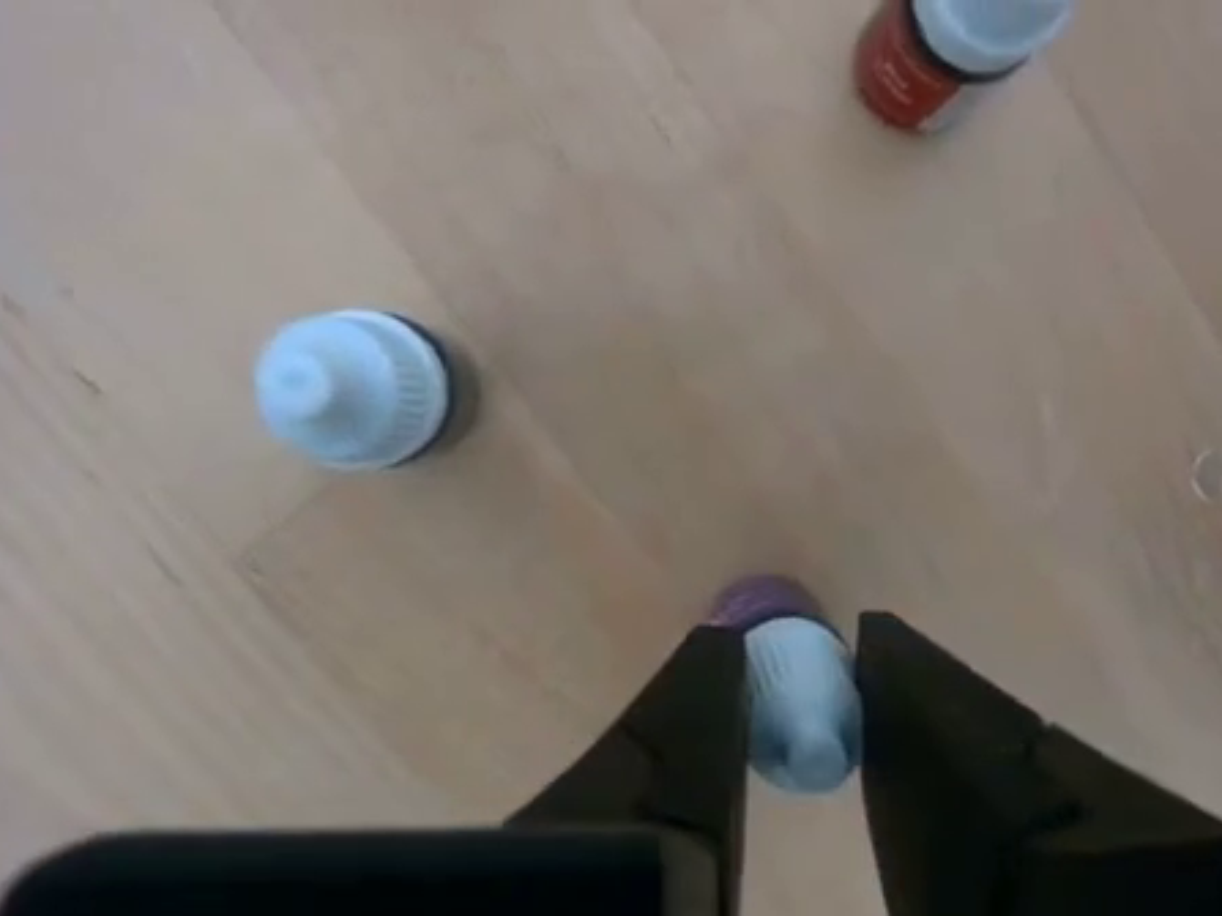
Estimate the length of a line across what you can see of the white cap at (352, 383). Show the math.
True size ≈ 1.8 cm
Endpoints: (352, 310), (352, 468)
Size in the image = 468 − 310 = 158 px
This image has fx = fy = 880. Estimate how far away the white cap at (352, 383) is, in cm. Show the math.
Distance = focal length × true size / size in the image = 880 × 1.8 / 158 = 10.0 cm
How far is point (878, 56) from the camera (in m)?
0.124
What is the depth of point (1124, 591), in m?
0.151
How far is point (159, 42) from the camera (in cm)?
12.4
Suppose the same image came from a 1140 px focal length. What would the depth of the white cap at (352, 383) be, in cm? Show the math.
Distance = focal length × true size / size in the image = 1140 × 1.8 / 158 = 13.0 cm
